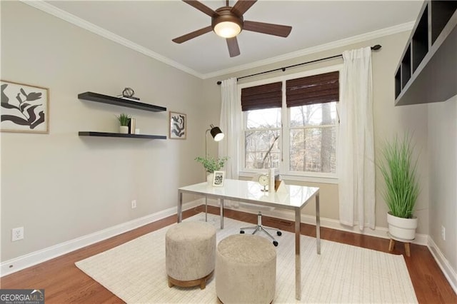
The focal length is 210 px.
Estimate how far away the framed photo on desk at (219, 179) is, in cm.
264.6
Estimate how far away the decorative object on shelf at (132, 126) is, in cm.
292.0
